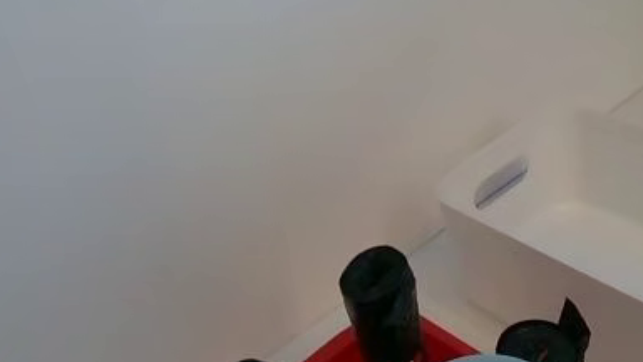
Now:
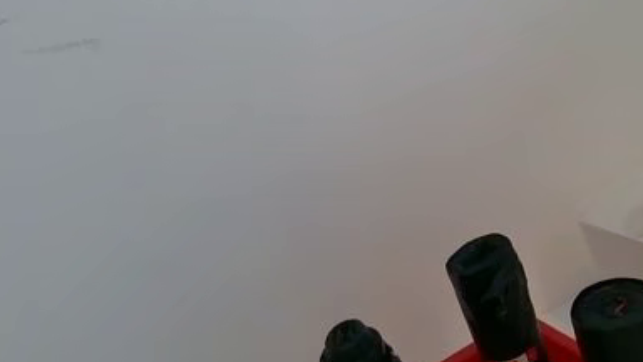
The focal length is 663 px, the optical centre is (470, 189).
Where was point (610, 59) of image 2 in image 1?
[467, 23]
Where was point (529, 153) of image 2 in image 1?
[385, 120]
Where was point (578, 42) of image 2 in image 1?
[440, 6]
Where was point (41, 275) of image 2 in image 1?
out of view
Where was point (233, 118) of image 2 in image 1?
[58, 100]
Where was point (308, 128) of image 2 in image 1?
[153, 107]
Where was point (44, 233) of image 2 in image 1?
out of view
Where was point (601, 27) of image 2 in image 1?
out of view
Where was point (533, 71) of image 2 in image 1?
[395, 36]
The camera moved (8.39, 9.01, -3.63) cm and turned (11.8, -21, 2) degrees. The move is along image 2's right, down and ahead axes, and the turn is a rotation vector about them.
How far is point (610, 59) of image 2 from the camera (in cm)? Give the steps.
Same point in image 1: (467, 23)
Lens distortion: small
Without the rotation = (467, 23) rotated by (-11.8, 21, -2) degrees = (714, 154)
Parallax in x = 714 − 610 = 104 px
Pixels from centre = 714 − 470 = 244 px
Depth = (focal length × move right − pixels from centre × move ahead) ÷ parallax = (663 × 8.39 − 244 × (-3.63)) ÷ 104 = (5562.57 − (-885.72)) ÷ 104 = 6448.29 ÷ 104 = 62.0 cm
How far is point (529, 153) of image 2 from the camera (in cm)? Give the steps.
Same point in image 1: (385, 120)
Lens distortion: small
Without the rotation = (385, 120) rotated by (-11.8, 21, -2) degrees = (632, 257)
Parallax in y = 257 − 153 = 104 px
Pixels from centre = 257 − 189 = 68 px
Depth = (focal length × move down − pixels from centre × move ahead) ÷ parallax = (663 × 9.01 − 68 × (-3.63)) ÷ 104 = (5973.63 − (-246.84)) ÷ 104 = 6220.47 ÷ 104 = 59.8 cm
